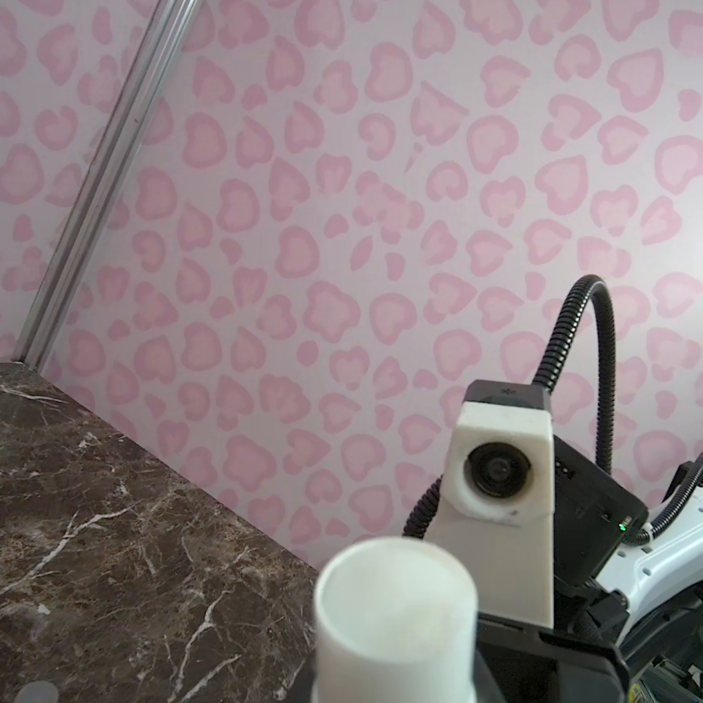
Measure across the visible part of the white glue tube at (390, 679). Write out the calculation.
Real span ≈ 2.2 cm
Edges: (315, 679), (473, 680)
Span in the image = √((473 - 315)² + (680 - 679)²) = 158 px
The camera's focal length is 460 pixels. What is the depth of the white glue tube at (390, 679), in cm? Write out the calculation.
Distance from the camera = focal length × real span / span in the image = 460 × 2.2 / 158 = 6.4 cm
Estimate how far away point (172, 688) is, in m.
0.410
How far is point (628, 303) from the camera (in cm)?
65.8
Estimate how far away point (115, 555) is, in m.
0.496
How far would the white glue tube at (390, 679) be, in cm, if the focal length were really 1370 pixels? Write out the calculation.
Distance from the camera = focal length × real span / span in the image = 1370 × 2.2 / 158 = 19.1 cm
